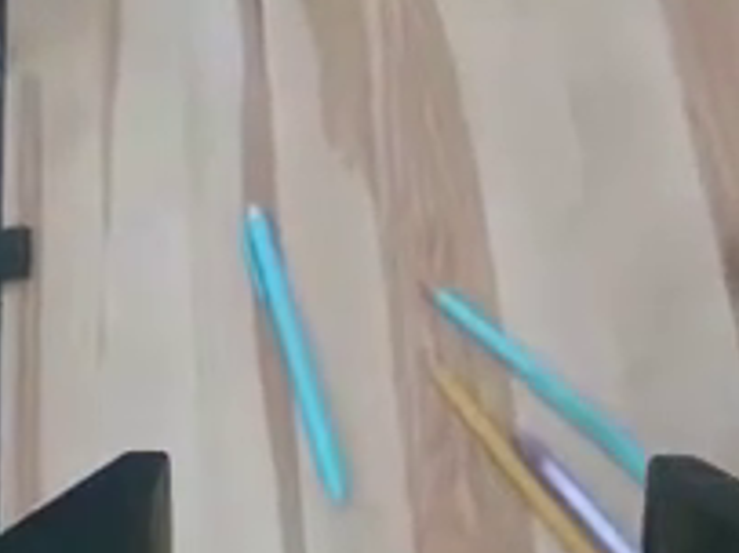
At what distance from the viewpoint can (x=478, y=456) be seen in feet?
1.525

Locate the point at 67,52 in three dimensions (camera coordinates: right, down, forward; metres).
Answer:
(-0.155, -0.114, 0.596)

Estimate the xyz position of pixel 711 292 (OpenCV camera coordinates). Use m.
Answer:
(0.131, 0.007, 0.464)

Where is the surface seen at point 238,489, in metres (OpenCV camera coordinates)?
(-0.055, 0.088, 0.486)

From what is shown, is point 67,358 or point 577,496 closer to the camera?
point 577,496

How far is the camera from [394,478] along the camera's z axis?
470 mm

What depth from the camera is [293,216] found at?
52.5cm

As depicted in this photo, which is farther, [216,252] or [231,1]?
[231,1]

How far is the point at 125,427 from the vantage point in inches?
20.09

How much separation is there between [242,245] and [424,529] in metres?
0.152

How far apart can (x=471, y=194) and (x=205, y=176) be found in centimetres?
12.6

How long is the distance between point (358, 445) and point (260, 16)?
0.220 m

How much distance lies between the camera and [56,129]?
57.9 cm

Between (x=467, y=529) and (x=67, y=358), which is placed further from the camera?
(x=67, y=358)

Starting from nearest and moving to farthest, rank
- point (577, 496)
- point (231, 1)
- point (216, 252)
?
1. point (577, 496)
2. point (216, 252)
3. point (231, 1)

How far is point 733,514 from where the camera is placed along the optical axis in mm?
91

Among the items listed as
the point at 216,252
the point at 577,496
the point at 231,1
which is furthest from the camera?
the point at 231,1

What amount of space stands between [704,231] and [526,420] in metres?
0.103

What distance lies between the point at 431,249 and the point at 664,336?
0.336ft

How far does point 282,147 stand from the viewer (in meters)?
0.540

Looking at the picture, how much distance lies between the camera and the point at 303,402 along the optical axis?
0.487 m

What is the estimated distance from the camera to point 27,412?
20.73 inches

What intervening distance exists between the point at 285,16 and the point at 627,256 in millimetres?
204
